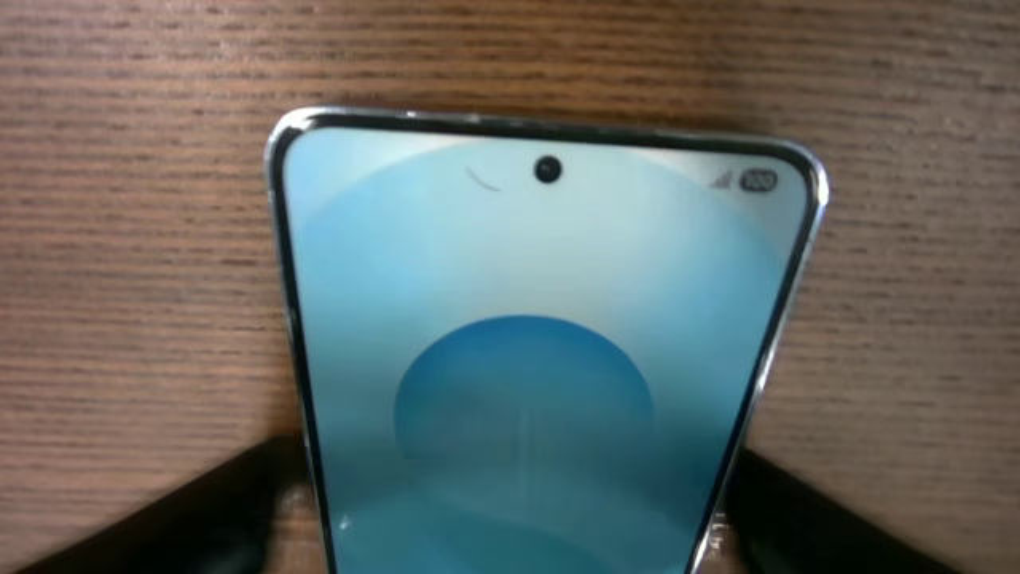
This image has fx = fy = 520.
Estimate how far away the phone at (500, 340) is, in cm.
7.4
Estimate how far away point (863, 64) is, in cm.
6.8
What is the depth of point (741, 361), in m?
0.074
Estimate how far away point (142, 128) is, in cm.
7.1
